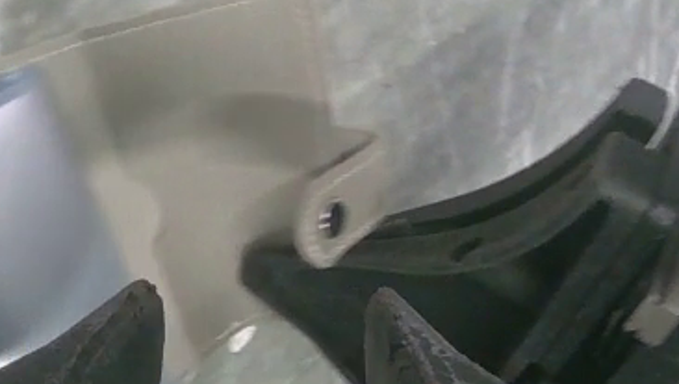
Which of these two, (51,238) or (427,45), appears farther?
(427,45)

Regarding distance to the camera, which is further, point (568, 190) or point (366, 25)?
point (366, 25)

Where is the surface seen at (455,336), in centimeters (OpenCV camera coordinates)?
(2.7, 3.4, 19.1)

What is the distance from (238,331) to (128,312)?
13.2 centimetres

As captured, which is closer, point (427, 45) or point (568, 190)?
point (568, 190)

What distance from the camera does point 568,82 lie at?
14.83 inches

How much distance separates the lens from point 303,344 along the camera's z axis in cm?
27.5

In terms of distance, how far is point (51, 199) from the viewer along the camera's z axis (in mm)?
191

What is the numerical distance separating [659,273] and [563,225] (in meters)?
0.022

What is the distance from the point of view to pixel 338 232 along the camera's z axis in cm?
19.3

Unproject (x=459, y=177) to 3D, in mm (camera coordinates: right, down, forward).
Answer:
(47, -6, 325)

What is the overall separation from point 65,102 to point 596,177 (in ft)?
0.416

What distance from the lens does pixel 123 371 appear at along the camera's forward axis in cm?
11.3

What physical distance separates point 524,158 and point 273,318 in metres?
0.151

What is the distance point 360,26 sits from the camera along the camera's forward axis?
27.2 cm

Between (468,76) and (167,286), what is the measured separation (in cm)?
15.2

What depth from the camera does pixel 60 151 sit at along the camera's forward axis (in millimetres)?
194

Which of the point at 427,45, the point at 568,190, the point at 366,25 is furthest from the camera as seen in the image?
the point at 427,45

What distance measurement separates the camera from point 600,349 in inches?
6.77

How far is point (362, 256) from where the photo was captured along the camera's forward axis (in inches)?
8.19

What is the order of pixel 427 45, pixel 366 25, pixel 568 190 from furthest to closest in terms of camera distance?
pixel 427 45
pixel 366 25
pixel 568 190

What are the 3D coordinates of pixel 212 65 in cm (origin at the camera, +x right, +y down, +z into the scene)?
(-3.7, -3.6, 22.9)

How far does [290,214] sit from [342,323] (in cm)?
5.1
